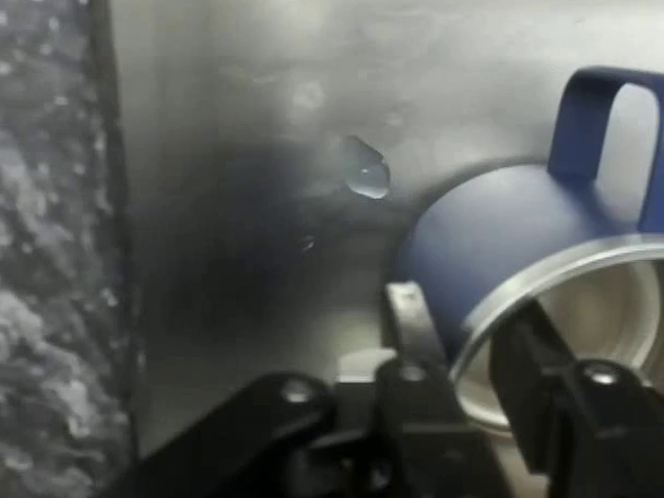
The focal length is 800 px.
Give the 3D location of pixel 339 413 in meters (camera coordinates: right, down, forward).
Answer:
(0.001, 0.025, 0.124)

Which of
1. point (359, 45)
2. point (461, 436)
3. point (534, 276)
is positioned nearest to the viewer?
point (461, 436)

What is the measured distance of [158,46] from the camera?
15.4 centimetres

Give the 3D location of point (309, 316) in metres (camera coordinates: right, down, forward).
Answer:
(-0.007, 0.021, 0.252)

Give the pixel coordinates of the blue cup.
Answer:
(498,228)

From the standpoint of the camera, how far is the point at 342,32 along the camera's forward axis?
0.750 ft

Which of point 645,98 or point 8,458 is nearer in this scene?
point 8,458

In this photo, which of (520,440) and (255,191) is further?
(255,191)

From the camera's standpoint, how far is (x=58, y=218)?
0.346ft

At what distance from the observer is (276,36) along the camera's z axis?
8.93 inches

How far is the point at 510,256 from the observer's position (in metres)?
0.162

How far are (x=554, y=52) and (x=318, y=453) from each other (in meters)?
0.157

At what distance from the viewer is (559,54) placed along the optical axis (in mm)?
231

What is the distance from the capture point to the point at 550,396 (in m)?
0.137

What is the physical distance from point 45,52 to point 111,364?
43 millimetres

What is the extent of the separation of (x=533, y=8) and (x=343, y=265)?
0.093 m

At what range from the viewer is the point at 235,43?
22.4 centimetres

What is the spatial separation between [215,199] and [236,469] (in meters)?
0.146
